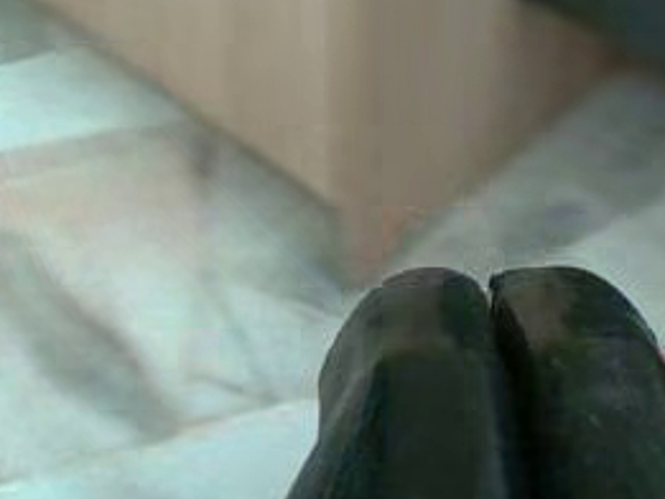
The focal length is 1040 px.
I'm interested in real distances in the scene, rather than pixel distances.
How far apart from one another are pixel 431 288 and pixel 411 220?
74.9 centimetres

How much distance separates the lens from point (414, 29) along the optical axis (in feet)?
2.205

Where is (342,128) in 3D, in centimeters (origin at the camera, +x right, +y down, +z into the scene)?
(0.8, -8.2, 70.0)

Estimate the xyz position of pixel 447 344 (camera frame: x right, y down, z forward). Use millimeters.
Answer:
(8, 7, 72)

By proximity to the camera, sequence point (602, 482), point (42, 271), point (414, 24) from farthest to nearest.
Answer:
point (42, 271), point (414, 24), point (602, 482)

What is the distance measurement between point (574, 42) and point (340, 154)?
0.264m

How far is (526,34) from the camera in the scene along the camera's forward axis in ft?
2.596

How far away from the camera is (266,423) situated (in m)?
0.769

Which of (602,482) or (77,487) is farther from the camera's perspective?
(77,487)

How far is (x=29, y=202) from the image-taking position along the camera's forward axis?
89.8 cm

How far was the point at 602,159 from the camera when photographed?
2.992 ft

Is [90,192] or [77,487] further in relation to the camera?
[90,192]

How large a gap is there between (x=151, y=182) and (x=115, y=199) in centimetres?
3.3

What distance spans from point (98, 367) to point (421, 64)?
33.2cm

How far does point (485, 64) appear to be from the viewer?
0.771 m

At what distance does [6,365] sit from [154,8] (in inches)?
11.35

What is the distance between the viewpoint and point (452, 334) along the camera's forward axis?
0.241 ft

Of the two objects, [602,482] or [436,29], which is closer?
[602,482]

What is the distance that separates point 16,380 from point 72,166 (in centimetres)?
20.8

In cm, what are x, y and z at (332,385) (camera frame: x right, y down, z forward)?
(0.0, 1.1, 8.6)

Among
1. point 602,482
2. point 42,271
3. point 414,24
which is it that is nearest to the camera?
point 602,482

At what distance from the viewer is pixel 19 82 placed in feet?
3.217

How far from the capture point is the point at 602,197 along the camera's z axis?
0.885 m
